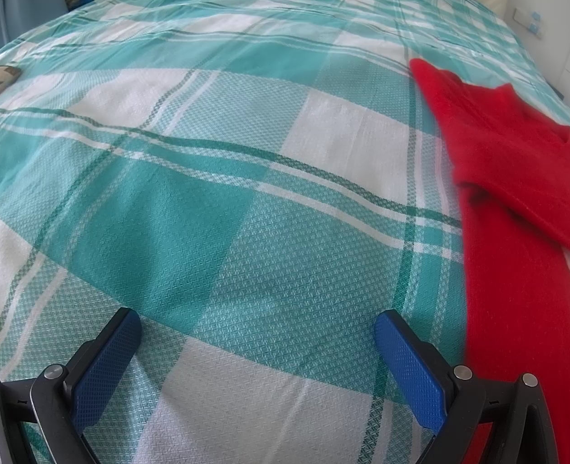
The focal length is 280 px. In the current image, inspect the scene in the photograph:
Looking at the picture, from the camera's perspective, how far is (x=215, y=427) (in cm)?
7.0

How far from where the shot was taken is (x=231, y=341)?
0.286ft

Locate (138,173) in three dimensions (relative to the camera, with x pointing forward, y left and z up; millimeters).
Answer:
(127, 74, 30)

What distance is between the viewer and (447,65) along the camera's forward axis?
26.7 centimetres

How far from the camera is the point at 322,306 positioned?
0.099 m

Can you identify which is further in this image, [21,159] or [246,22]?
[246,22]

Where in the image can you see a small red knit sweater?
[533, 212]

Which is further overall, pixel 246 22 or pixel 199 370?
pixel 246 22

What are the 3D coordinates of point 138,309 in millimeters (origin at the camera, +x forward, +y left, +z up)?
(89, 53, -29)

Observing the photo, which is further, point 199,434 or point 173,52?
point 173,52

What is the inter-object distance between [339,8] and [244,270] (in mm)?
581

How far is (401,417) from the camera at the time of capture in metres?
0.078

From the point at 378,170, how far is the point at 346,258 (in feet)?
0.211

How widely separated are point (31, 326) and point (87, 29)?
53.9cm

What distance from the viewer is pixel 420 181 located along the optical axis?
5.90 inches

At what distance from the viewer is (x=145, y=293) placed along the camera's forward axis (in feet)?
0.305

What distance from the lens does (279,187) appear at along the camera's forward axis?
13.0 centimetres

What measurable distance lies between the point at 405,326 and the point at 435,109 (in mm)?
166
